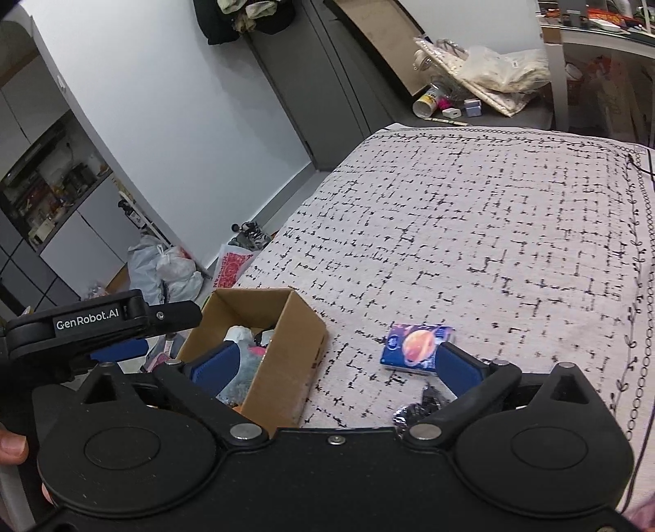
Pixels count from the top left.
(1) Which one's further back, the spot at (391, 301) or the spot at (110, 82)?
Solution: The spot at (110, 82)
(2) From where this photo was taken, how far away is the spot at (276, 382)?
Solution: 11.8 in
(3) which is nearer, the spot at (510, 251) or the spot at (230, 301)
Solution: The spot at (510, 251)
